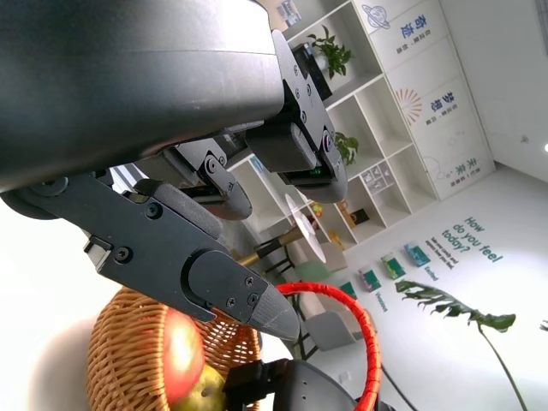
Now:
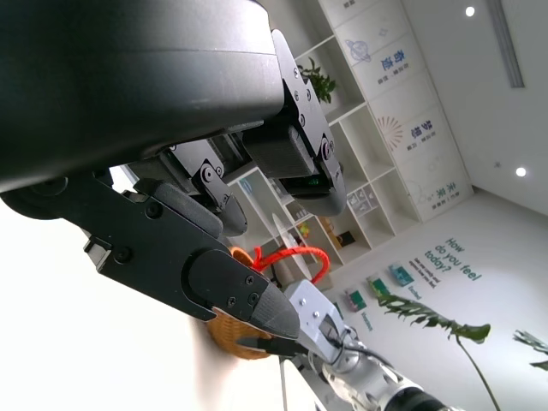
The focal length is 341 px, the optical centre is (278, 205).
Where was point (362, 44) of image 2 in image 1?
[380, 10]
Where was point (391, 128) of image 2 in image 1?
[410, 101]
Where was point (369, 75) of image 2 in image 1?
[387, 44]
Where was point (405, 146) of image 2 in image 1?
[424, 121]
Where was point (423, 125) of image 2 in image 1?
[444, 97]
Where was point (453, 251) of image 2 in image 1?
[472, 230]
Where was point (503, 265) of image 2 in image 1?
[525, 246]
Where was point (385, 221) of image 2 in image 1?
[401, 198]
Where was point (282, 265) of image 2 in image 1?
[295, 245]
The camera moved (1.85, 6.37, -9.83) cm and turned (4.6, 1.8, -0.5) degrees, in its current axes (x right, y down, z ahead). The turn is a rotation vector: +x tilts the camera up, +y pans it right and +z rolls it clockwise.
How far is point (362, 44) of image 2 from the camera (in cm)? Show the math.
Same point in image 1: (380, 10)
Lens distortion: small
Corrected for the turn = (380, 10) rotated by (-4.6, -1.8, 0.5) degrees = (366, 47)
Shift in x = 366 - 362 = 4 px, too small to triangulate
Depth ≈ 316.4 cm
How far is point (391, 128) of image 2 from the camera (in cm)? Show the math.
Same point in image 1: (410, 101)
Lens distortion: small
Corrected for the turn = (410, 101) rotated by (-4.6, -1.8, 0.5) degrees = (396, 132)
Shift in x = 396 - 391 = 5 px, too small to triangulate
Depth ≈ 346.5 cm
